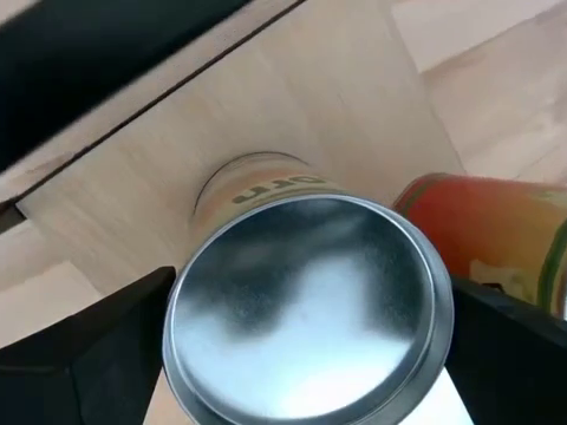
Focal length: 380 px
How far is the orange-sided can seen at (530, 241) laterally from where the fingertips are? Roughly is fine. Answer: right 0.09 m
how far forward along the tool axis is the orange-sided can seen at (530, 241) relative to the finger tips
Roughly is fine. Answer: 0.04 m
